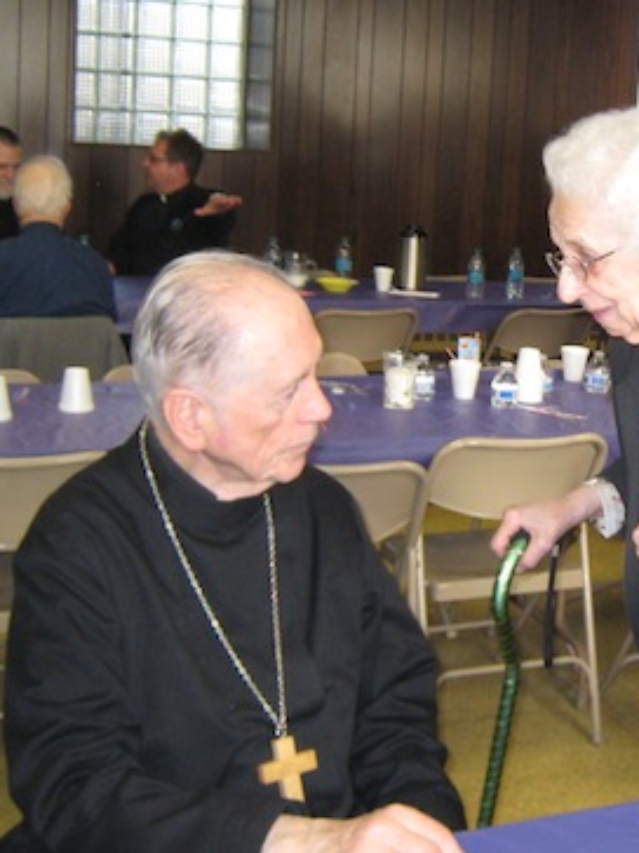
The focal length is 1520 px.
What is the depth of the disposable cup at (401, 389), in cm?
423.8
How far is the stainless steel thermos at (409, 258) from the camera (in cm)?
709.0
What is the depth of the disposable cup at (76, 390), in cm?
388.7
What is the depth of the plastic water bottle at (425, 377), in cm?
442.2
